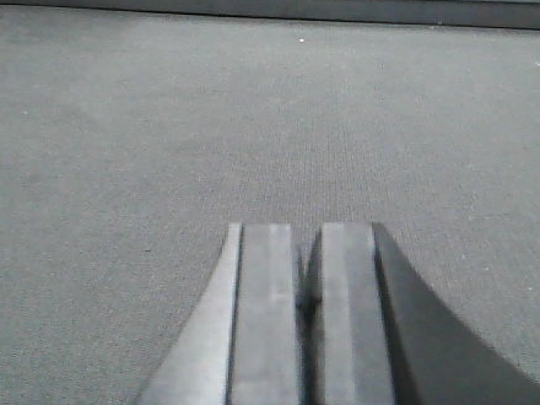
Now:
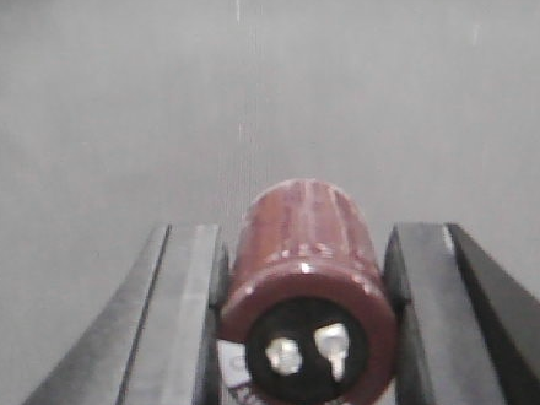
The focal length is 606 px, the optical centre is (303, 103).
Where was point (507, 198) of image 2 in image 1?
out of view
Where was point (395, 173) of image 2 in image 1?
[460, 157]
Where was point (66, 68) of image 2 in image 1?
[138, 70]
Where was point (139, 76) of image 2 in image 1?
[205, 79]
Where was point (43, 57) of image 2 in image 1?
[117, 62]
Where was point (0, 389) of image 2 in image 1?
[49, 284]
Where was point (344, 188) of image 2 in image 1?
[406, 164]
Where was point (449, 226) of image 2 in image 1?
on the gripper
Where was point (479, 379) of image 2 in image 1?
on the gripper
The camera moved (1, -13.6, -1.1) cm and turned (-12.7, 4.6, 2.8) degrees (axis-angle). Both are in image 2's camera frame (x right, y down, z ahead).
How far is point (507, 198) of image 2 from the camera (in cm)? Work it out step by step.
Same point in image 1: out of view, so can't triangulate
Estimated depth: about 50.8 cm
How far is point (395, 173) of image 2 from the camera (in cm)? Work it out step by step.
Same point in image 1: (460, 157)
Lens distortion: small
With the camera's turn undone = (460, 157) rotated by (12.7, -4.6, -2.8) degrees = (409, 16)
Shift in y = 16 - 173 = -157 px
Pixels from centre = 16 - 103 = -87 px
Depth = (focal length * move down - pixels from centre * move ahead) / shift = (606 * (-13.6) - (-87) * (-1.1)) / (-157) = (-8241.6 - 95.7) / (-157) = -8337.3 / (-157) = 53.1 cm
